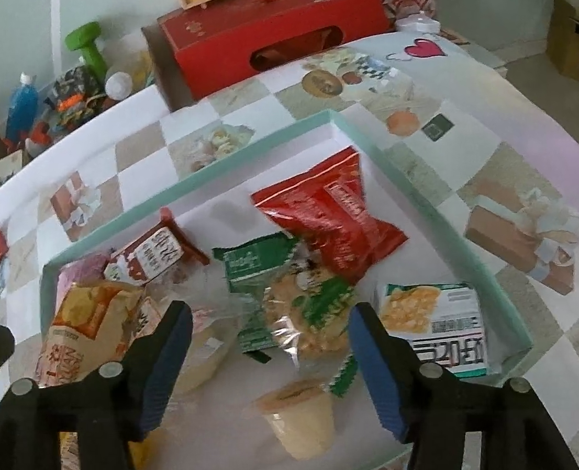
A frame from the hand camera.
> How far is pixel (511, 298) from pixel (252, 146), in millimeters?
Somewhere around 218 millimeters.
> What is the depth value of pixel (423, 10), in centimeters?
Around 48.0 centimeters.
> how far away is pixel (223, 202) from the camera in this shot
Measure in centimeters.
Its depth is about 25.2 centimeters.
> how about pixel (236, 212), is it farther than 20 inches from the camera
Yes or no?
no
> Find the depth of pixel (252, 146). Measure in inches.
It's roughly 9.6 inches from the lens.
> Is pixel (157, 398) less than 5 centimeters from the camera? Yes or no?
no
